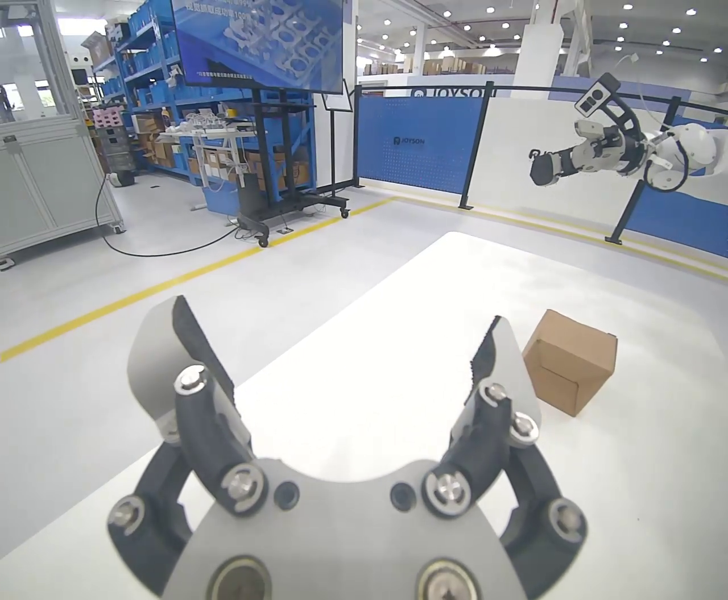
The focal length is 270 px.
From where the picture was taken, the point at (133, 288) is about 1.63 meters away.
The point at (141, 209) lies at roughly 2.95 meters from the camera.
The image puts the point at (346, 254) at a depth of 2.05 meters.
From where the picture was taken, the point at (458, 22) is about 4.15 meters away.
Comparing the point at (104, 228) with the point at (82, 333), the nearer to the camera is the point at (82, 333).
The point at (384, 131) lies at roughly 3.24 meters from the camera.
